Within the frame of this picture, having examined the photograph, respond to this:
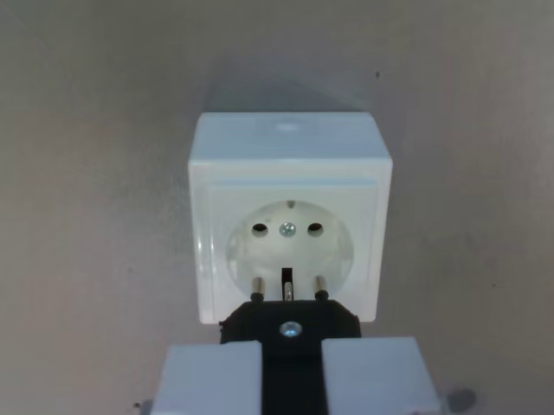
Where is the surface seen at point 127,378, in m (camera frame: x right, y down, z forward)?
(-0.072, 0.079, 0.251)

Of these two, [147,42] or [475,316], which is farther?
[475,316]

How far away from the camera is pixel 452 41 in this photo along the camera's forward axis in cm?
18.2

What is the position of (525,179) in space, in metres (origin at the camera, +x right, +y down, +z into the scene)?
(0.096, -0.013, 0.207)

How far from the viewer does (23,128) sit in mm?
193

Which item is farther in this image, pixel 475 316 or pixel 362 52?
pixel 475 316

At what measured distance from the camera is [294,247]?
179 mm

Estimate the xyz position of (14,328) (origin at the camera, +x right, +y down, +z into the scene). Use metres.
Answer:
(-0.118, 0.052, 0.235)

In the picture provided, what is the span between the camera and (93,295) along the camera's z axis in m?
0.228

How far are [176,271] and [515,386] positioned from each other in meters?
0.174

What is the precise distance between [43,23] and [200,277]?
10.0cm

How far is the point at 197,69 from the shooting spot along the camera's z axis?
0.605ft

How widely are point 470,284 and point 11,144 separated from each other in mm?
194

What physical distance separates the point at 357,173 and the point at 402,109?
5.6 centimetres

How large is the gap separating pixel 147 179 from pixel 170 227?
0.074ft

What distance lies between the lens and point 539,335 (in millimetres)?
244

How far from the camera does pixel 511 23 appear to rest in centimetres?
18.0

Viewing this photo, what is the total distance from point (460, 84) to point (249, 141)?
8.2 cm

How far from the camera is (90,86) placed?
186mm

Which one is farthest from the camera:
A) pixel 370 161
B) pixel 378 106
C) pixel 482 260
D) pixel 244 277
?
pixel 482 260

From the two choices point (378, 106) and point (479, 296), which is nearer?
point (378, 106)

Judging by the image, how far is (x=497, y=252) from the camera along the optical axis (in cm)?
22.2

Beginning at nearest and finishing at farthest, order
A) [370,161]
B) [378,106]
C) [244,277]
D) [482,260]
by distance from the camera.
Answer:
[370,161] < [244,277] < [378,106] < [482,260]
